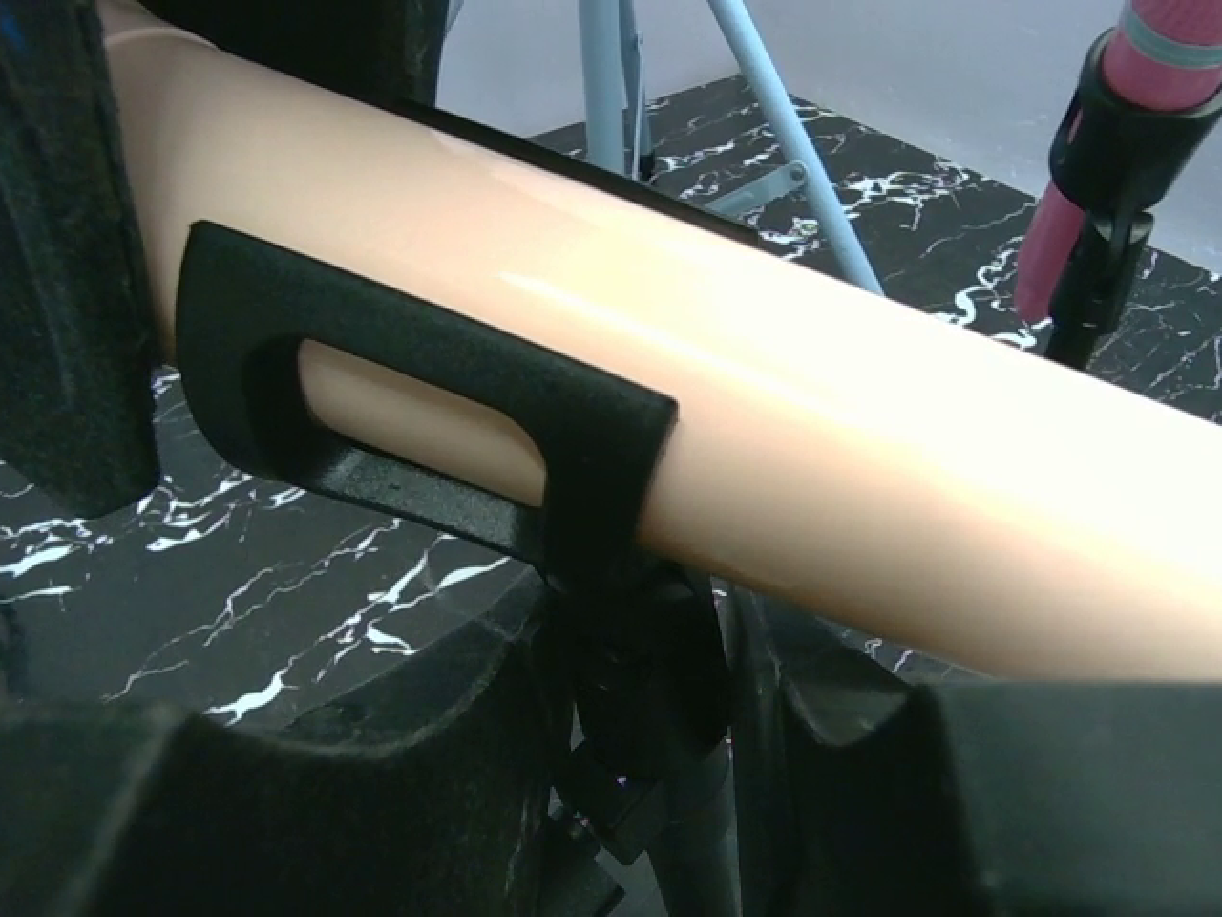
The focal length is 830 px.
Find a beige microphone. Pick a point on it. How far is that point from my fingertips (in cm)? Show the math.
Where the fingertips would meet: at (654, 565), depth ≈ 14.9 cm
Beige microphone: at (913, 478), depth ≈ 7.2 cm
Ahead = object depth − fingertip depth = 7.2 − 14.9 = -7.7 cm
Right of the fingertips ≈ 2.6 cm
Down from the fingertips ≈ -1.7 cm
Total distance = √(ahead² + right² + down²) = √((-7.7)² + 2.6² + (-1.7)²) = 8.3 cm
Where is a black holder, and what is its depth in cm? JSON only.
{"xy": [266, 300], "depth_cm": 7.2}
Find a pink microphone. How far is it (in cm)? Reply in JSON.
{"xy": [1177, 42], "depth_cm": 21.7}
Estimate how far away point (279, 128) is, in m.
0.07
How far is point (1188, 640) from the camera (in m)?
0.07
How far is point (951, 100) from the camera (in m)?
0.69
